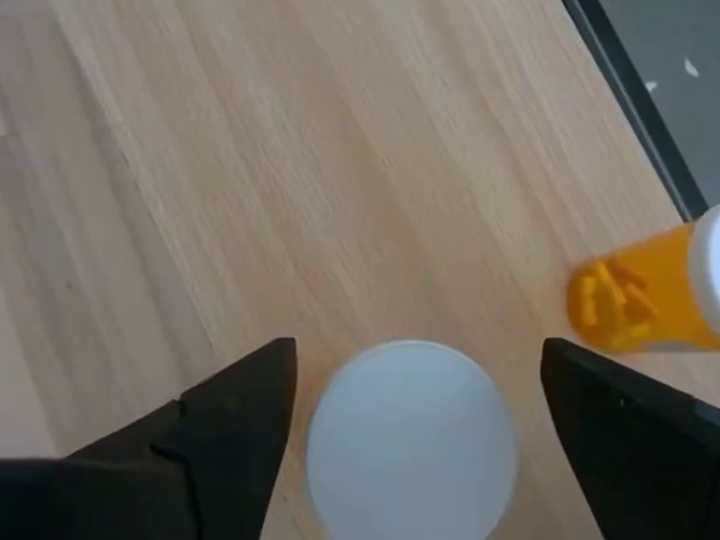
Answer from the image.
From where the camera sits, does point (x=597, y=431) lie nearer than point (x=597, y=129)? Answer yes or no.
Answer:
yes
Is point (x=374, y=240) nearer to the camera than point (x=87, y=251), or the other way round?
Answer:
point (x=374, y=240)
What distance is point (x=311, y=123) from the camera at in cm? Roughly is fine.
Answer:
roughly 18 centimeters
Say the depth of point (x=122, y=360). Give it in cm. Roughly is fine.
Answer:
roughly 19 centimeters
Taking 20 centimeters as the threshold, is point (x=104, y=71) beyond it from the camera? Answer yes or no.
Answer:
no
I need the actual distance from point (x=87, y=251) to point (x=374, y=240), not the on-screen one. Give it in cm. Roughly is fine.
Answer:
roughly 12 centimeters
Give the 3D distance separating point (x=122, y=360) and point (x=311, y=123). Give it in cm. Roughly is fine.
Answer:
roughly 12 centimeters
